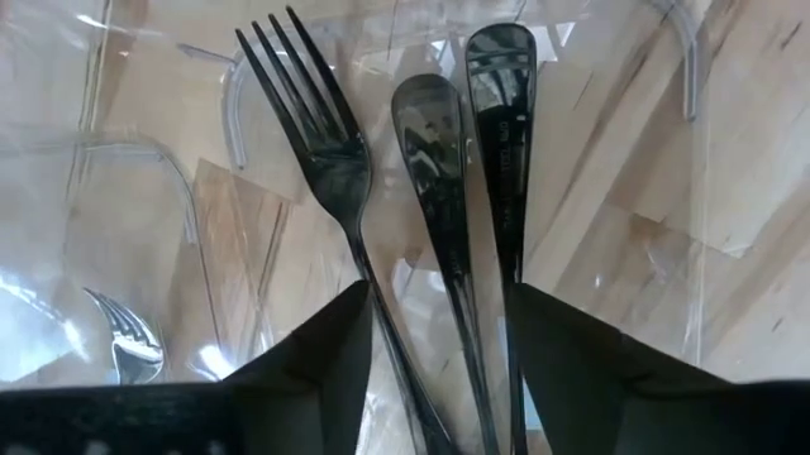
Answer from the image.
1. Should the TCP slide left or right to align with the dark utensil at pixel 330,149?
Left.
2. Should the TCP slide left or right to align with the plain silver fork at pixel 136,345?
Left.
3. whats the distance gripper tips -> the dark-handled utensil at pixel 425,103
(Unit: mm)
Approx. 58 mm.
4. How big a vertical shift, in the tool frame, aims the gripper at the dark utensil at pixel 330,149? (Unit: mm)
32 mm up.
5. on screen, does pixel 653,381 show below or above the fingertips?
Below.
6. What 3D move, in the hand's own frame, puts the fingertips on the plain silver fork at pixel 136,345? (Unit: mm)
129 mm left, then 53 mm down, then 48 mm forward.
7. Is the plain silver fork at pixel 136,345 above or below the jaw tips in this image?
Below.
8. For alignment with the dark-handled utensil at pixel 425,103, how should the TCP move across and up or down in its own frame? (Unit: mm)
7 mm left, then 47 mm up.
